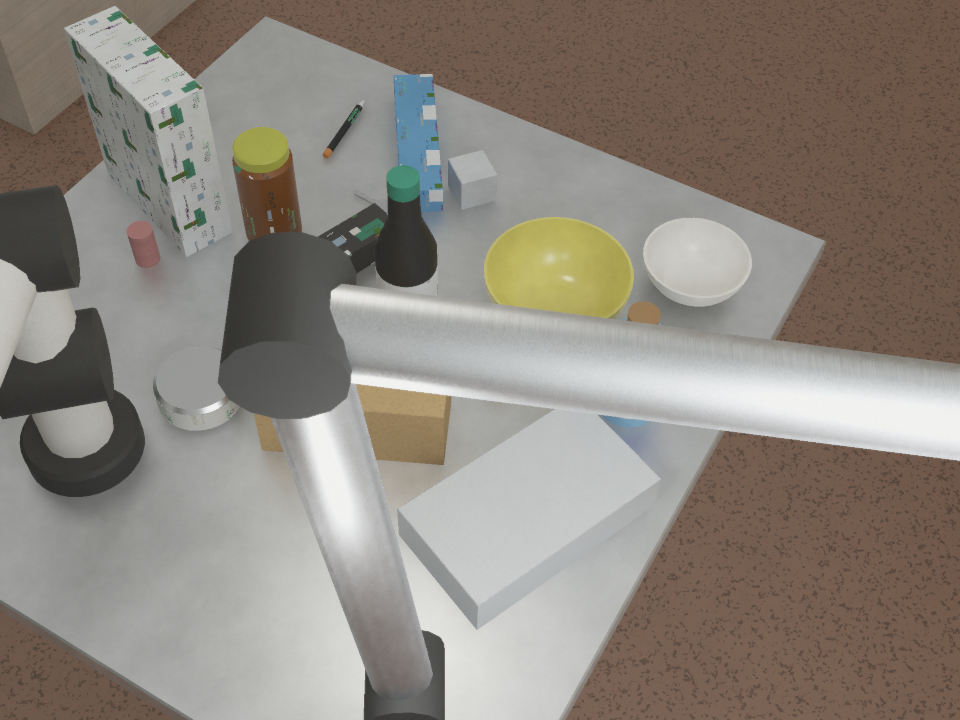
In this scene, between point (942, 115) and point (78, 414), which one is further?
point (942, 115)

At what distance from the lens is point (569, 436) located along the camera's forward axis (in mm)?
1135

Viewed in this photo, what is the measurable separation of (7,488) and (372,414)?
35.7 cm

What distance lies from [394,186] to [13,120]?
1.69m

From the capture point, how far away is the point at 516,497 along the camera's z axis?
109.4cm

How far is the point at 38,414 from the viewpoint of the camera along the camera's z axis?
1075 millimetres

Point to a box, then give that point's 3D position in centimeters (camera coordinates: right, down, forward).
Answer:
(151, 128), at (-32.1, -22.6, 118.4)

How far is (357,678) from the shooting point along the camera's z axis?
3.404 feet

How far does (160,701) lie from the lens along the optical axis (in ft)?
3.36

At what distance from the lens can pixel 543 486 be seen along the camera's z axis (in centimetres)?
110.2

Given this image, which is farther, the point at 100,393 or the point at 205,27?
the point at 205,27

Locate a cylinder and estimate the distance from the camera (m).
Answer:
[143,244], 1.288 m

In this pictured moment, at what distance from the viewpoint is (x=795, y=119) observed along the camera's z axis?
2.55m

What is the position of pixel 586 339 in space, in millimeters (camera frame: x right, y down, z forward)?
(45, -9, 513)

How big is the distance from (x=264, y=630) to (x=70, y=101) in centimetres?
178.3

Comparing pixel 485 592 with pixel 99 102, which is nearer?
pixel 485 592

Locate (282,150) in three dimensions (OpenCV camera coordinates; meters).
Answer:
(-0.203, -0.215, 1.242)

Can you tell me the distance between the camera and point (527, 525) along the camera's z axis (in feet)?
3.53

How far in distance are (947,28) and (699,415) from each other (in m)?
2.56
